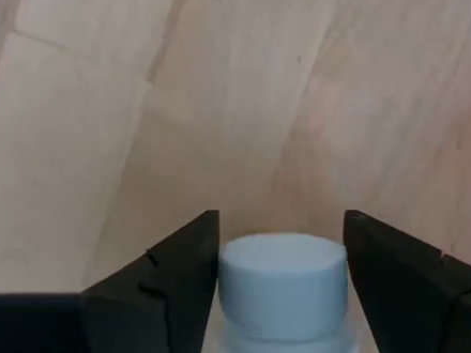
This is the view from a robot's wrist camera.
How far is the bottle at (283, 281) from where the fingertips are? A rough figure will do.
3 cm

